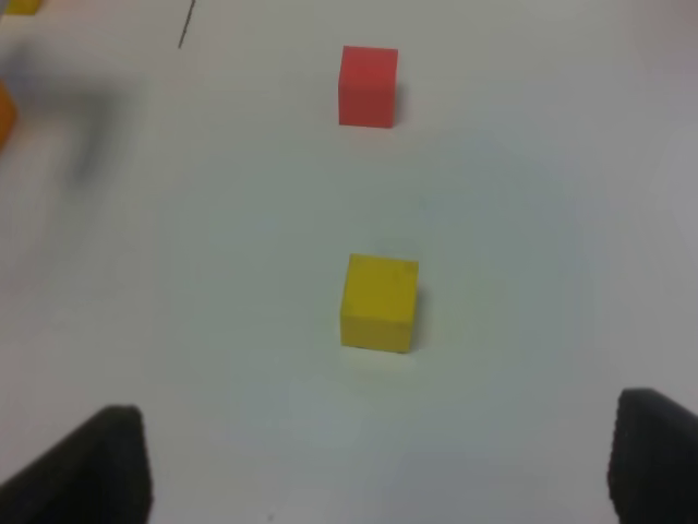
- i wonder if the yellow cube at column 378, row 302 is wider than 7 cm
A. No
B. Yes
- A
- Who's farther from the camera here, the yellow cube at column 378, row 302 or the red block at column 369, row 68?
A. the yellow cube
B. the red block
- B
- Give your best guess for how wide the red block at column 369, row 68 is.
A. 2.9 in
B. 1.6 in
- B
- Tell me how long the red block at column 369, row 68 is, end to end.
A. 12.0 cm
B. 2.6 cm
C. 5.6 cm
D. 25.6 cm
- C
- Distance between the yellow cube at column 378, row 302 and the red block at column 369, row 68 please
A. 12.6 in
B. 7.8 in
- B
